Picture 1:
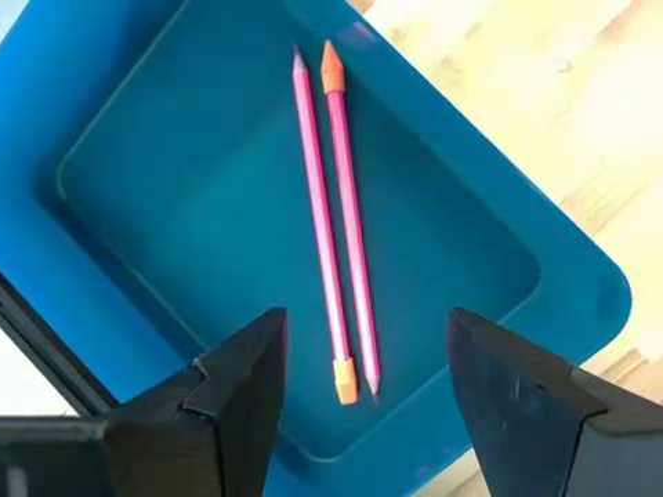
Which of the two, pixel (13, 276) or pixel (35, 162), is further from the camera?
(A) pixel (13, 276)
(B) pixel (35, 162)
(B)
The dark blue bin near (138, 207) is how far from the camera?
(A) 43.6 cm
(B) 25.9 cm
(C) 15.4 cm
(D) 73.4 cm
(B)
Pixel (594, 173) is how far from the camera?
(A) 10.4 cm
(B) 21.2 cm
(B)
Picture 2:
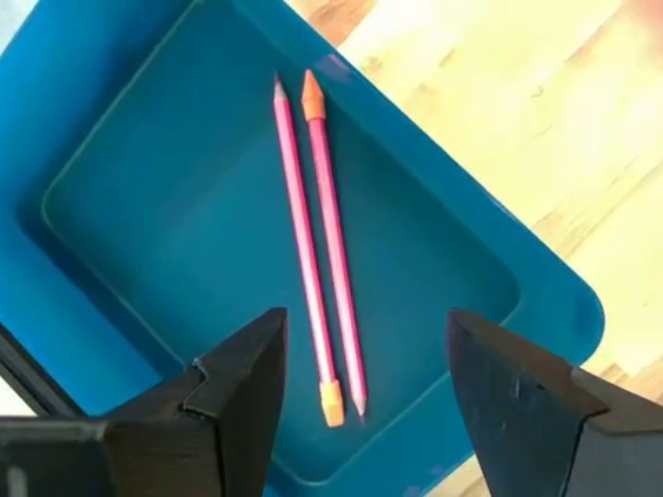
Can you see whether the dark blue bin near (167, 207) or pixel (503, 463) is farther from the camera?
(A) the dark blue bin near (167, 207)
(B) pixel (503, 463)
(A)
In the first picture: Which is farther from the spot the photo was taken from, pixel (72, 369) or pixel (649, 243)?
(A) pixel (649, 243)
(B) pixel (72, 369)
(B)
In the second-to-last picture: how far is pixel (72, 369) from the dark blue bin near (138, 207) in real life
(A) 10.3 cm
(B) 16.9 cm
(A)
